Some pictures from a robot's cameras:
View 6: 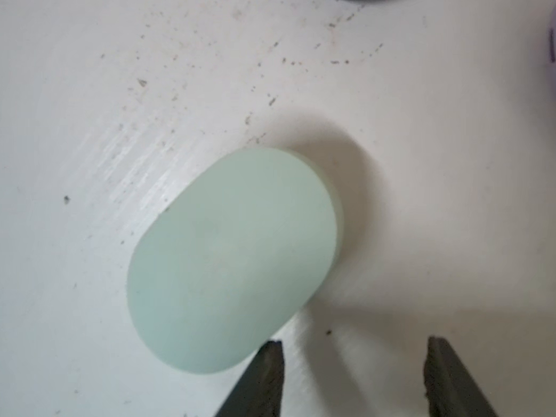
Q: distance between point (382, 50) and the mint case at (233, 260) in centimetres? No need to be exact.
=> About 7 cm
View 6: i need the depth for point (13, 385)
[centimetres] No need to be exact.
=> About 15 cm
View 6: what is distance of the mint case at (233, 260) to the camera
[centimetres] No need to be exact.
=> About 9 cm
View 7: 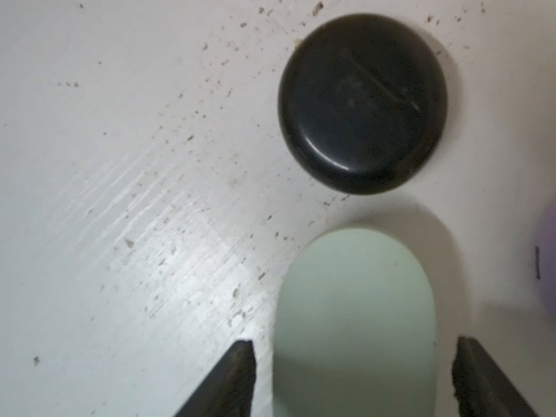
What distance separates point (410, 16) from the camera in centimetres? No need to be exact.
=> About 11 cm
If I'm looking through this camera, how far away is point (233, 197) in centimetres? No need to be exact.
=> About 12 cm
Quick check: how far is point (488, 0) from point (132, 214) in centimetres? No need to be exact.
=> About 13 cm
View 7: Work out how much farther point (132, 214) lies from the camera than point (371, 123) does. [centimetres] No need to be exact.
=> About 4 cm
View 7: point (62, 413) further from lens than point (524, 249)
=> Yes
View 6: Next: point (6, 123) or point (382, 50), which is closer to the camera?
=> Point (382, 50)
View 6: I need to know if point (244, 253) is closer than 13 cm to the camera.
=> Yes
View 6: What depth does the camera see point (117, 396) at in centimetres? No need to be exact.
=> About 14 cm
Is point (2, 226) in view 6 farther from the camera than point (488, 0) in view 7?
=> Yes
